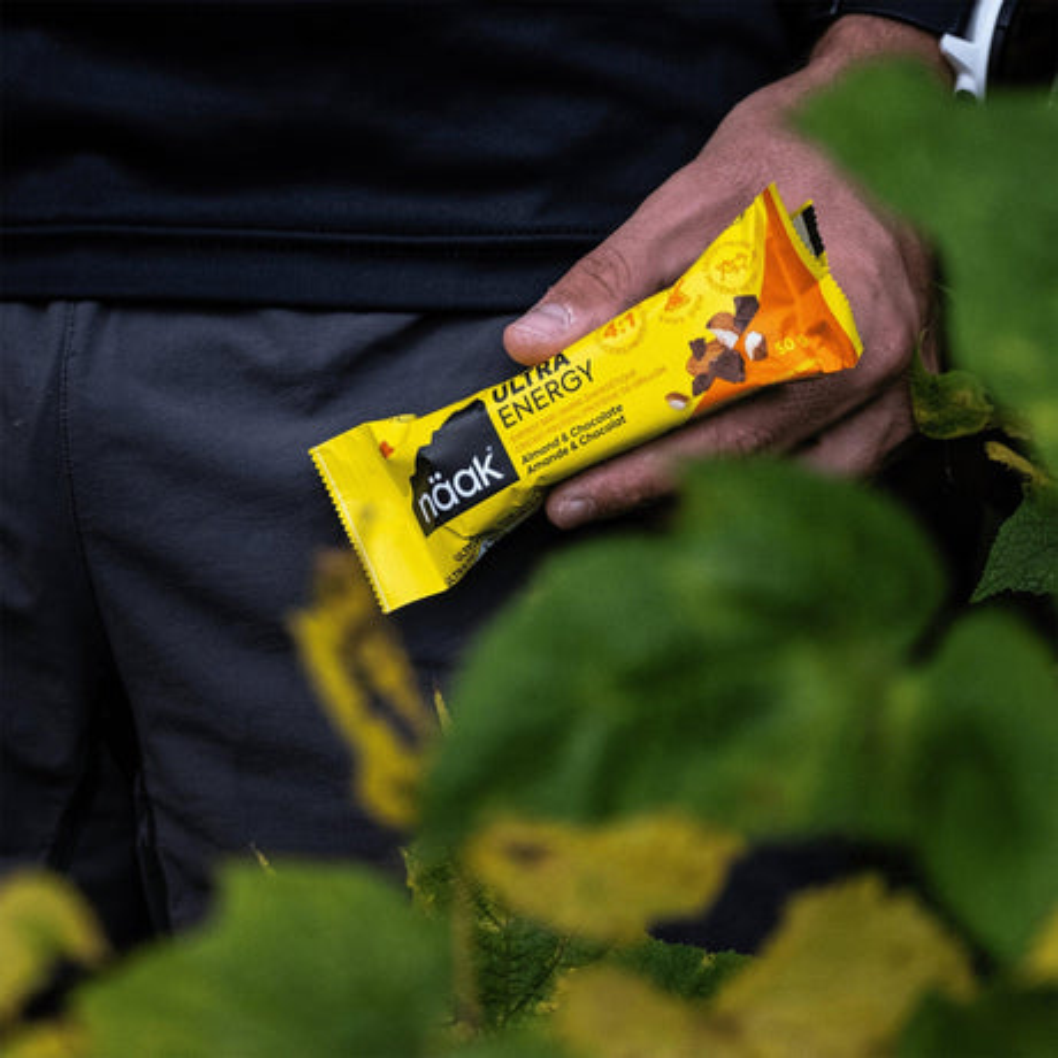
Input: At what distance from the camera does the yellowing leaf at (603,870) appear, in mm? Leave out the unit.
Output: 402
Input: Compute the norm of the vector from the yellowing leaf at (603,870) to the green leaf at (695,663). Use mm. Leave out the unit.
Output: 56
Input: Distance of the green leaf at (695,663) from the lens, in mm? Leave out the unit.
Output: 382
